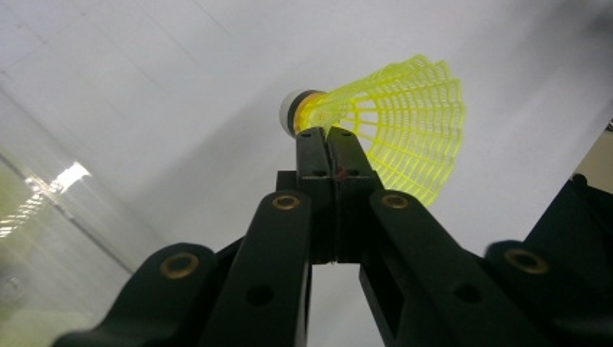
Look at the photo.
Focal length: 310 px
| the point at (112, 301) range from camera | 19.1 centimetres |
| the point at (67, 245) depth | 18.9 centimetres |
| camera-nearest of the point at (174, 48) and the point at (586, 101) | The point at (174, 48) |
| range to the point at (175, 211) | 20.3 centimetres |
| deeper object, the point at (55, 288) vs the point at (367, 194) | The point at (55, 288) |
